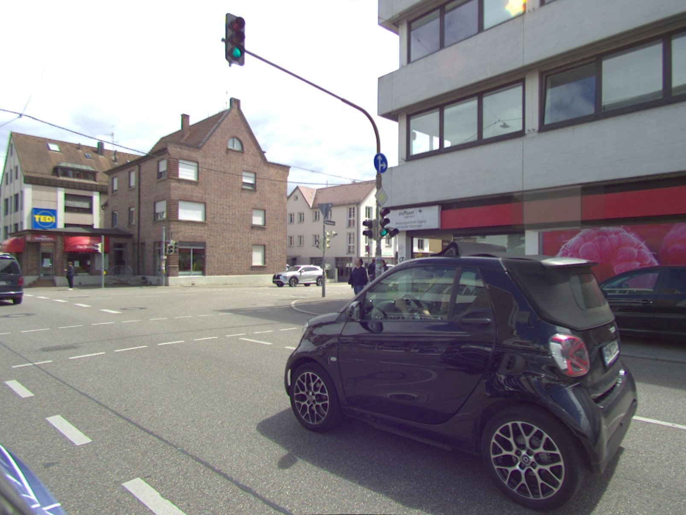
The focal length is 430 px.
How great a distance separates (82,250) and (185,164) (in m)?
9.82

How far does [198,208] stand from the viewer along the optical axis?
3242cm

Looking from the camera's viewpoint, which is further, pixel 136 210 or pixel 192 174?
pixel 136 210

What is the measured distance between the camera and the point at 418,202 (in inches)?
607

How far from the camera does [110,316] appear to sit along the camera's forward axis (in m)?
13.2

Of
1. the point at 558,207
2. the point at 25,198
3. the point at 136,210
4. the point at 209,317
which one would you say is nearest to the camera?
the point at 558,207

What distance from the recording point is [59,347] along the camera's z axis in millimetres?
8035

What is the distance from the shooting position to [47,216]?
44.4m

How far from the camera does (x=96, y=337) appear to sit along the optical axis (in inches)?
360

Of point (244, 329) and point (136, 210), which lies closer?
point (244, 329)

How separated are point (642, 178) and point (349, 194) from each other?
36340 millimetres

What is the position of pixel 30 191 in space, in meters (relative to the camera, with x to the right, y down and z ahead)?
(-31.06, -6.36, 43.54)

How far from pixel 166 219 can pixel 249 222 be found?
22.6 feet

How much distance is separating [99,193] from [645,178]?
51177mm

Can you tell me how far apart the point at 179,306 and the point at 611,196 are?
15.0 m

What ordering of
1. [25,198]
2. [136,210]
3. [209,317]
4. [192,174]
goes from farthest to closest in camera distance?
[25,198], [136,210], [192,174], [209,317]

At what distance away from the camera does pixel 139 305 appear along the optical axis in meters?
17.1

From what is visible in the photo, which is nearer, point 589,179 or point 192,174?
point 589,179

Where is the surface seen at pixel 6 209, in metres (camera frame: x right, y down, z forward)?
(-38.89, -5.38, 50.63)

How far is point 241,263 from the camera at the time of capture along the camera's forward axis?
3485 centimetres

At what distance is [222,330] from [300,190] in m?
40.7

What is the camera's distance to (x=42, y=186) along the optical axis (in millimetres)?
44235

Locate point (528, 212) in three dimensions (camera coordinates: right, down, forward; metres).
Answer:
(5.54, -1.30, 12.61)
